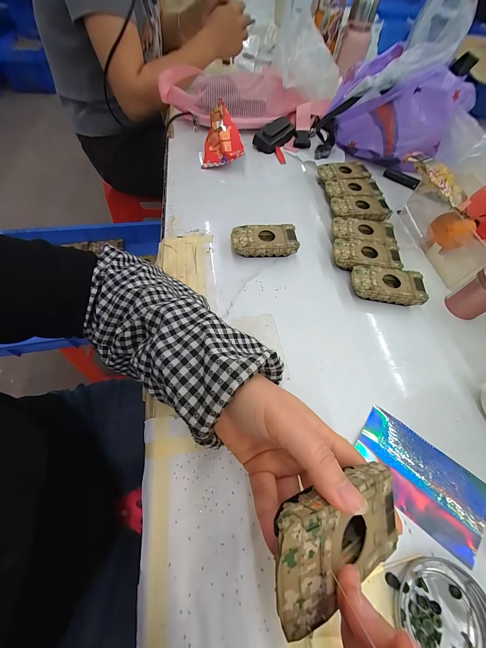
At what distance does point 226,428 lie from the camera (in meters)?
0.192

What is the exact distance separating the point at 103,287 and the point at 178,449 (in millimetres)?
179

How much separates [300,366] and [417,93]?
52.1cm

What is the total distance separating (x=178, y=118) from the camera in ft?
1.758

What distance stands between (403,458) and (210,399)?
21.9cm

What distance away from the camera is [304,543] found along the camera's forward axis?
11.5cm

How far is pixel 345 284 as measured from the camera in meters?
0.358

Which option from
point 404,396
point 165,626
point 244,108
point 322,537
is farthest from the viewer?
point 244,108

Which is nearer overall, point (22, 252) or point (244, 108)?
point (22, 252)

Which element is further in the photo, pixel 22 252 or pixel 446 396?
pixel 446 396

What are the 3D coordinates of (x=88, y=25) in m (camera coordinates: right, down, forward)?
(-0.326, -0.632, 0.517)

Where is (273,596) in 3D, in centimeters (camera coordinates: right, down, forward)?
(2.4, 21.6, 19.4)

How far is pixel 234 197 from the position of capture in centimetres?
47.0

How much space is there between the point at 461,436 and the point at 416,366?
8.2 centimetres

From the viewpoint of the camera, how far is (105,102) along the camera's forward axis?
645 millimetres

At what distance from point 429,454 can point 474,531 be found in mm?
63

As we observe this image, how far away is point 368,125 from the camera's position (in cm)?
47.7

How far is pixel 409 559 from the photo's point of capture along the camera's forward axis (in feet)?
0.687

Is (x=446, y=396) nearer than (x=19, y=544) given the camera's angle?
No

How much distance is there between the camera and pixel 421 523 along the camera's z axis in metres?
0.224

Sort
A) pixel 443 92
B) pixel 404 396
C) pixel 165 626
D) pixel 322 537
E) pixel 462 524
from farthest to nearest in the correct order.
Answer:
pixel 443 92
pixel 404 396
pixel 462 524
pixel 165 626
pixel 322 537

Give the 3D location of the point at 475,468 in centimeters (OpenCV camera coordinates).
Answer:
(23.9, 14.8, 25.0)

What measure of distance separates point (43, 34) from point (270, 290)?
83.6 centimetres
